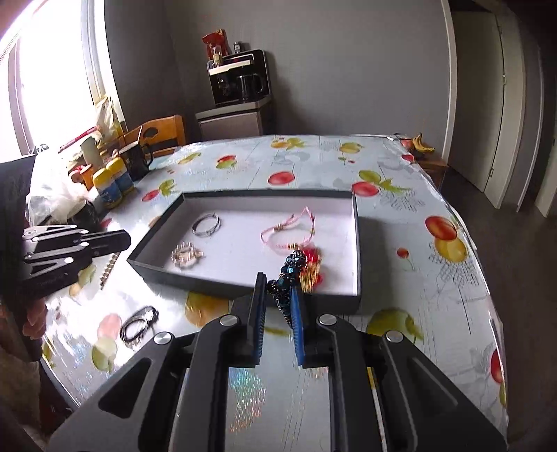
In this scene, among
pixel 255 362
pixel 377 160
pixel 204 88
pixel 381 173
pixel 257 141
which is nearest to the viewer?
pixel 255 362

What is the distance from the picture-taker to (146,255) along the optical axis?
0.282m

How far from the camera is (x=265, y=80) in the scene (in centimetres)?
116.3

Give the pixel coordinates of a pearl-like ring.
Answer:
(186, 255)

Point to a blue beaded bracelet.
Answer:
(287,278)

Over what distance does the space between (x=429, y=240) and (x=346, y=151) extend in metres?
0.342

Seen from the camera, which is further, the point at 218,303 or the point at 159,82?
the point at 159,82

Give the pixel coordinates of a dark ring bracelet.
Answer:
[205,224]

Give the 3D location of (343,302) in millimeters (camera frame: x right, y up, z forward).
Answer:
(61, -68, 180)

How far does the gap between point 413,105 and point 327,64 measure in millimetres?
639

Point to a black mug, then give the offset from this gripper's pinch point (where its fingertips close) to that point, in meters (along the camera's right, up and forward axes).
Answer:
[138, 158], offset (-0.453, 0.264, 0.441)

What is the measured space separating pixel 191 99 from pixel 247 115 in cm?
69.2

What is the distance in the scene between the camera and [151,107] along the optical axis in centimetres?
107.6

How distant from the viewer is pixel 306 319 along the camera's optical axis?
0.249 ft

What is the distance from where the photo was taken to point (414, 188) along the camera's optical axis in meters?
0.349

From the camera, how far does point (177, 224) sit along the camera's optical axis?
0.352 meters

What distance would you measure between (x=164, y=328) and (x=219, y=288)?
92mm

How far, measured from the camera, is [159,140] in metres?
0.811

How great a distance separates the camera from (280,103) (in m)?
1.293

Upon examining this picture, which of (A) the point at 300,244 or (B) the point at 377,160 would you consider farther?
(B) the point at 377,160

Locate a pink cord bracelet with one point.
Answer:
(288,229)

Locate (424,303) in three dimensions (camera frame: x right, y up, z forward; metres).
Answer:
(0.165, -0.083, 0.185)
